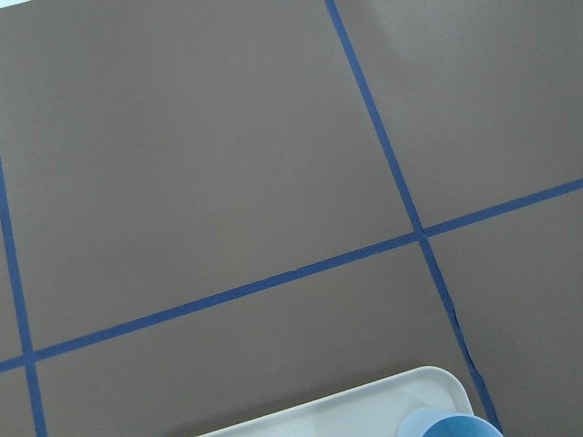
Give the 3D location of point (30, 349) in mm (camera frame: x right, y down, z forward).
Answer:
(-252, 123, 406)

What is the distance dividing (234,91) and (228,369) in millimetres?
292

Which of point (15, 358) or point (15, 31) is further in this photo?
point (15, 31)

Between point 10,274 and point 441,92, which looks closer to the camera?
point 10,274

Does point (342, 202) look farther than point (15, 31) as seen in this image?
No

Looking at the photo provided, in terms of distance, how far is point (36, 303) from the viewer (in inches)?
16.37

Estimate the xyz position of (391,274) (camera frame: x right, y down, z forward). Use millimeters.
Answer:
(99, 53, 422)

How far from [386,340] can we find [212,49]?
1.199 feet

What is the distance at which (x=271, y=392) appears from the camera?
0.397 meters

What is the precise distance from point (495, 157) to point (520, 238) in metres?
0.089

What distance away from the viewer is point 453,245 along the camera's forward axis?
42.9 cm

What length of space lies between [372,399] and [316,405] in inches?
2.05

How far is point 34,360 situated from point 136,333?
0.326ft

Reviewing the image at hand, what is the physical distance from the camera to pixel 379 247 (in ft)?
1.406

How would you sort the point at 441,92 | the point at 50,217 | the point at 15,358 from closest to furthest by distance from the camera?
1. the point at 15,358
2. the point at 50,217
3. the point at 441,92

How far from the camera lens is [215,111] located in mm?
463

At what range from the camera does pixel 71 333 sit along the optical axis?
40.9 cm

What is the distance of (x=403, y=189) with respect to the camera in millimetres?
442

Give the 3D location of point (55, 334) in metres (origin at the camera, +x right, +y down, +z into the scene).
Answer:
(-0.229, 0.110, 0.409)

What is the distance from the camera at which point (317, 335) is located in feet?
1.342

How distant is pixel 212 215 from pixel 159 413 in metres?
0.195

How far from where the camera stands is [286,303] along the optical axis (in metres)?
0.416

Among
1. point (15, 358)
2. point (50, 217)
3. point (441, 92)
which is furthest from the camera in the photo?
point (441, 92)
